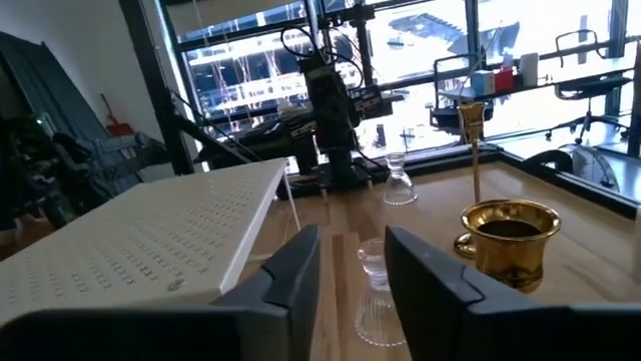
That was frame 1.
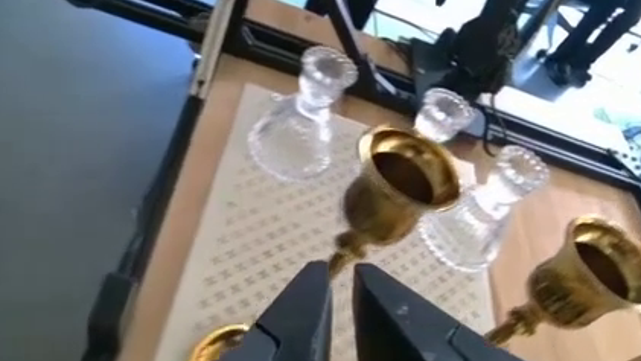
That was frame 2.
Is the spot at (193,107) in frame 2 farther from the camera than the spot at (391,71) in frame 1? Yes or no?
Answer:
No.
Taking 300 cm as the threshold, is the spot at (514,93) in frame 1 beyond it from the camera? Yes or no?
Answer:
No.
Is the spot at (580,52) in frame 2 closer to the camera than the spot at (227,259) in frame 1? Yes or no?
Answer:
No.
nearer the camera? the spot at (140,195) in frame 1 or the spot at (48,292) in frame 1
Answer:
spot at (48,292) in frame 1
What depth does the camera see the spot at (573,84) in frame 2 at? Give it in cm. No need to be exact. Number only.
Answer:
305
